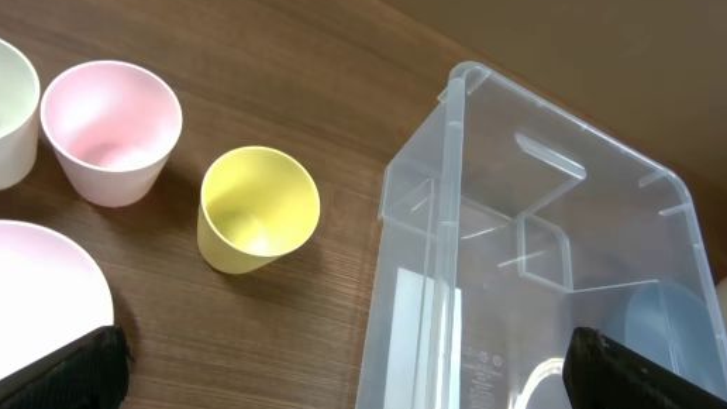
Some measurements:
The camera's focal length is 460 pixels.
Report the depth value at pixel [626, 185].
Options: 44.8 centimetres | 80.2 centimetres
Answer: 44.8 centimetres
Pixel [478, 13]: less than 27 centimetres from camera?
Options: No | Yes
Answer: No
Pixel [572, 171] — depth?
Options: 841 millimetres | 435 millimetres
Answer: 435 millimetres
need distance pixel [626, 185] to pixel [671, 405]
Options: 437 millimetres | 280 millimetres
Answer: 437 millimetres
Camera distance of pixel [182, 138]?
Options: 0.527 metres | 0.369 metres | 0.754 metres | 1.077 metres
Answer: 0.369 metres
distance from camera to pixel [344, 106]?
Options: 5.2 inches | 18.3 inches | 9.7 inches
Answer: 18.3 inches
